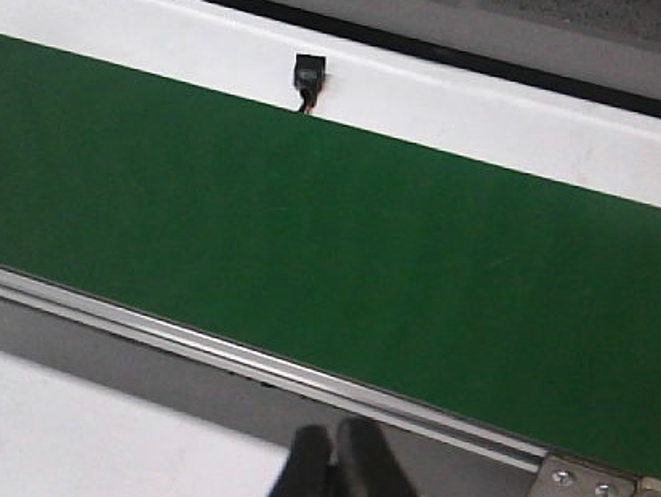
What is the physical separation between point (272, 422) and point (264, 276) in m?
0.069

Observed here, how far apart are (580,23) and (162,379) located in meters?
0.341

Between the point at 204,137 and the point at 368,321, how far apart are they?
138mm

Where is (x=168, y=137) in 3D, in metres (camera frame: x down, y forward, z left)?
(-0.056, 0.398, 0.081)

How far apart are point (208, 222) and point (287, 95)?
200 millimetres

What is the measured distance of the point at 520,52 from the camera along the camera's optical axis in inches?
21.62

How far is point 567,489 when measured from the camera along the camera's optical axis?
301 millimetres

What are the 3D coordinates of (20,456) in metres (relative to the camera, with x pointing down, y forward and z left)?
(0.093, 0.354, 0.139)

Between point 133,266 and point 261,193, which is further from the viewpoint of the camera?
point 261,193

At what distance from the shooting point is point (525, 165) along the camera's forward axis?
499 millimetres

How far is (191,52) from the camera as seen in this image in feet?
1.849

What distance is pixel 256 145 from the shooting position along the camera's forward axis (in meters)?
0.397

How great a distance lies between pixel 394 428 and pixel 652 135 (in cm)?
31.6

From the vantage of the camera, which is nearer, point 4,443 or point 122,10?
point 4,443

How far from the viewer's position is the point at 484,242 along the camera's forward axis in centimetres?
36.0

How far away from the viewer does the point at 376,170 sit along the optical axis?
0.389 metres

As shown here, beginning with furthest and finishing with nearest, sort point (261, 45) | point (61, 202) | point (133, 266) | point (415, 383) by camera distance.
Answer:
1. point (261, 45)
2. point (61, 202)
3. point (133, 266)
4. point (415, 383)

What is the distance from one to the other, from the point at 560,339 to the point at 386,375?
0.251 feet

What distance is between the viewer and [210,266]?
0.342 metres

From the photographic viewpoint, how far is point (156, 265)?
341 millimetres

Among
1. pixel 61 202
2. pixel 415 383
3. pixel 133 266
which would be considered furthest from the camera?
pixel 61 202

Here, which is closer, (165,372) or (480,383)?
(480,383)

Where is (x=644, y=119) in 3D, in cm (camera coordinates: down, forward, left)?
(-8.7, 53.6, -21.2)
